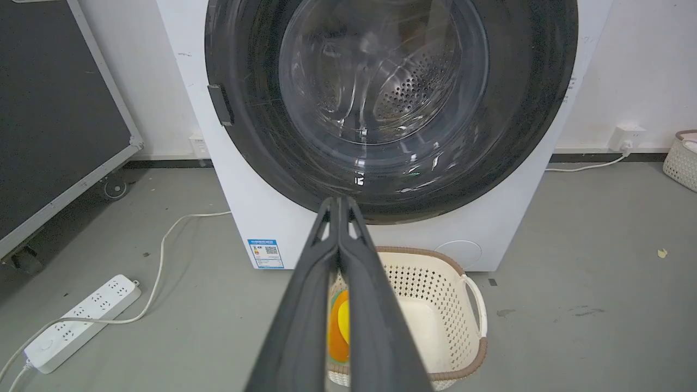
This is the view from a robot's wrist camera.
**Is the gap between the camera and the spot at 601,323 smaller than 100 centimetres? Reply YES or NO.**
YES

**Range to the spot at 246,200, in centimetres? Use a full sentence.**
The distance from the camera to the spot at 246,200 is 53.9 centimetres.

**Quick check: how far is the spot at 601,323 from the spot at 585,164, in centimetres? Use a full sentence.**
The actual distance between the spot at 601,323 and the spot at 585,164 is close to 71.5 centimetres.

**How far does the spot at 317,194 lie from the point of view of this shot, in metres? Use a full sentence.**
The distance from the camera to the spot at 317,194 is 0.471 metres.

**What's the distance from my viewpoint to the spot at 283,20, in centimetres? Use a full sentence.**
Seen from the camera, the spot at 283,20 lies at a depth of 35.7 centimetres.

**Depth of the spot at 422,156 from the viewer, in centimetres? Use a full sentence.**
From where the picture was taken, the spot at 422,156 is about 47.1 centimetres away.

